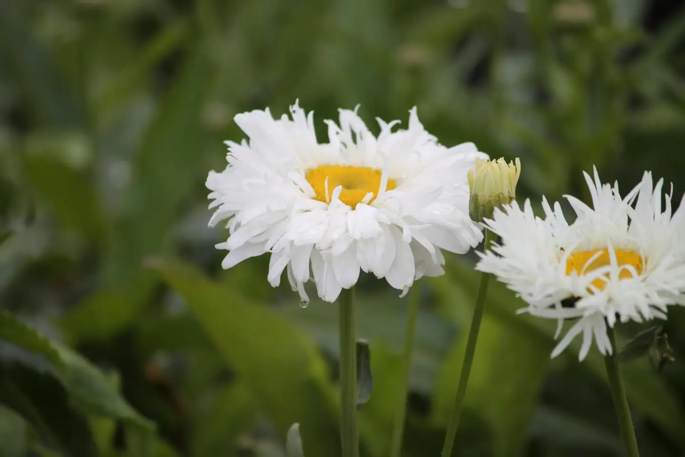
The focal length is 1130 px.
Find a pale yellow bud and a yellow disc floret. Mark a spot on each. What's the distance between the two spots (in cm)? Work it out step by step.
Pale yellow bud: pixel (492, 186), depth ≈ 33.0 cm
Yellow disc floret: pixel (348, 182), depth ≈ 36.9 cm
Offset in the image plane ≈ 4.2 cm
Depth offset = 36.9 - 33.0 = 3.9 cm
Straight-line distance = √(offset in the image plane² + depth offset²) = √(4.2² + 3.9²) = 5.7 cm
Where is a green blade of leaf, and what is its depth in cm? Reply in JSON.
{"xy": [364, 372], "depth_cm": 36.6}
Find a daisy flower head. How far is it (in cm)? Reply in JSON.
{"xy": [342, 199], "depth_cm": 35.2}
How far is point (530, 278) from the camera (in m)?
0.31
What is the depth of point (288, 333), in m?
0.52
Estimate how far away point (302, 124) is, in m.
0.38
